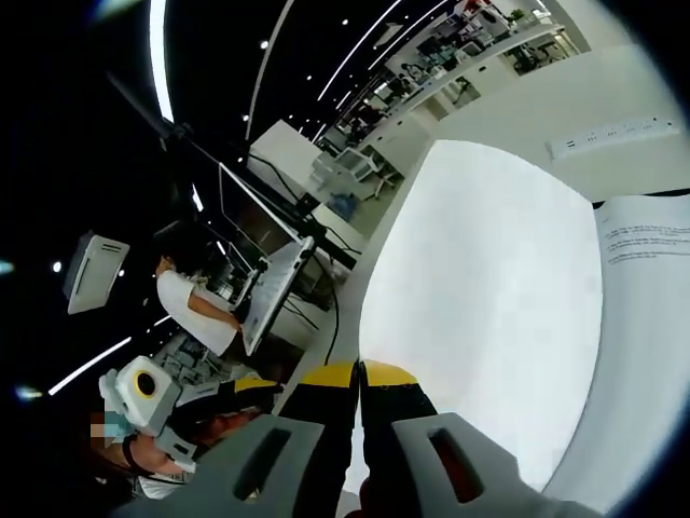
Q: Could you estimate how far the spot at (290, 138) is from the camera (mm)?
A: 4085 mm
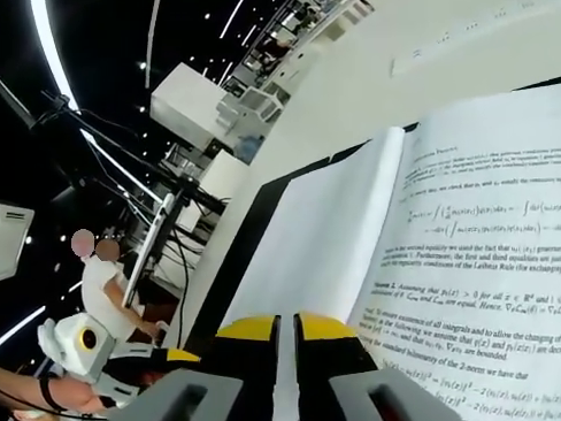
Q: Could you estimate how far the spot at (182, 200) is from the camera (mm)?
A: 575 mm
